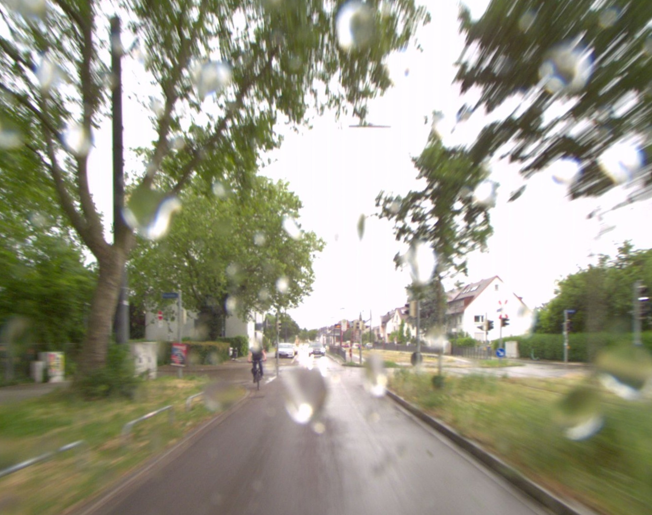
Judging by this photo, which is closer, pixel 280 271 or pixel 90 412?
pixel 90 412

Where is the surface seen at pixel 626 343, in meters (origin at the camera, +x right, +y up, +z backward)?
(19.32, -5.61, -28.90)

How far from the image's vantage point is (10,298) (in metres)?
15.0

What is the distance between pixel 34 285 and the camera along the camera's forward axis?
1567 centimetres

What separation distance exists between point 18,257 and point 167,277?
12635mm

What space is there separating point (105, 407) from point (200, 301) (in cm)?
2328

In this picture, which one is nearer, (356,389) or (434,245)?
(434,245)

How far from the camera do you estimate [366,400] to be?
12.0 metres

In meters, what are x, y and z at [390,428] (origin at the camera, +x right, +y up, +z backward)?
(1.18, -3.15, -7.94)

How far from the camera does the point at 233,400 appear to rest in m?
12.8

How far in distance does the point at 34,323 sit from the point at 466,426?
14276 mm

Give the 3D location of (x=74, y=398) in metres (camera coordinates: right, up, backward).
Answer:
(-6.08, -3.37, -10.33)

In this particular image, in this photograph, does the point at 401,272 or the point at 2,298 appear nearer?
the point at 401,272

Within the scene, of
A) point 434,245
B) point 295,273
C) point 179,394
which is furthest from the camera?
point 295,273

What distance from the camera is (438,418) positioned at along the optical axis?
8118 mm

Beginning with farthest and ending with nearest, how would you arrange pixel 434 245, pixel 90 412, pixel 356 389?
pixel 356 389 > pixel 434 245 > pixel 90 412

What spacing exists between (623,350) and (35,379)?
32410mm

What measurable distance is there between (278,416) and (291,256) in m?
23.4

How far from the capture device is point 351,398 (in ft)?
41.1

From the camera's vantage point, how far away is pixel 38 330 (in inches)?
595

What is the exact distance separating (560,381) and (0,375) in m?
19.0

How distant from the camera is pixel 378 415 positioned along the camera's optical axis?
9.45 m

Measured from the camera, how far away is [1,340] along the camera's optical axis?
1399 cm
